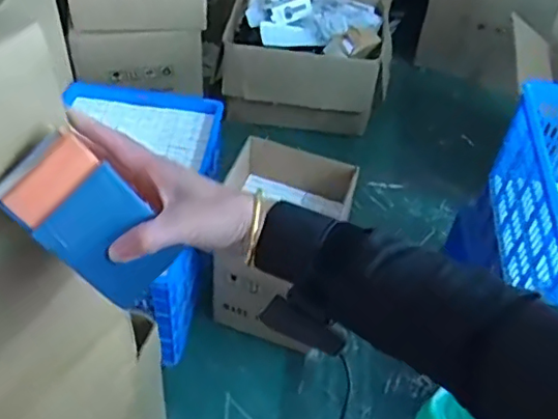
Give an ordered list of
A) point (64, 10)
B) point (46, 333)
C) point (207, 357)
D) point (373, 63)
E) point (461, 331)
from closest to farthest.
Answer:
point (461, 331) → point (46, 333) → point (207, 357) → point (64, 10) → point (373, 63)

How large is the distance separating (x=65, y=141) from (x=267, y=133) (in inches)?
76.35

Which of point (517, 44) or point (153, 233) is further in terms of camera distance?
point (517, 44)

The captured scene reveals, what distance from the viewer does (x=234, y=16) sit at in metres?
2.450

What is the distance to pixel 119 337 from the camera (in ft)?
2.470

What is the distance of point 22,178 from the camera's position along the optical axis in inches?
17.03

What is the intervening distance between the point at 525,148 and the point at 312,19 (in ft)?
3.941

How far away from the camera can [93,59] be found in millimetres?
2111

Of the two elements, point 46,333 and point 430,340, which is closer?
point 430,340

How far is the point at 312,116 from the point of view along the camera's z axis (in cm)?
234.0

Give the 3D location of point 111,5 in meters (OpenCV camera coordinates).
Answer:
(-0.551, -0.669, 1.983)

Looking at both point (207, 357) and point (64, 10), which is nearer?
point (207, 357)

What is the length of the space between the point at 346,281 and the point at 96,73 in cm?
191.2

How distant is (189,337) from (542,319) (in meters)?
1.348

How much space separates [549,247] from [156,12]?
143.3cm

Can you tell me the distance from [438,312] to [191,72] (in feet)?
6.219

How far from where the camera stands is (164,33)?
206.9 cm

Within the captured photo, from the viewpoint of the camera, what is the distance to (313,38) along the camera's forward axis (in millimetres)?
2281

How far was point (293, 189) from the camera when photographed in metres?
1.637

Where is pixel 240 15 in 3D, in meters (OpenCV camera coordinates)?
(-0.152, -0.767, 2.410)

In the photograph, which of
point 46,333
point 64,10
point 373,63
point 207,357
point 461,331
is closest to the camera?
point 461,331

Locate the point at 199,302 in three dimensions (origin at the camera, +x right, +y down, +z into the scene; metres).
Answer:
(-0.217, 0.252, 1.653)

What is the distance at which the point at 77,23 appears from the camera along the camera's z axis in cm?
202.5
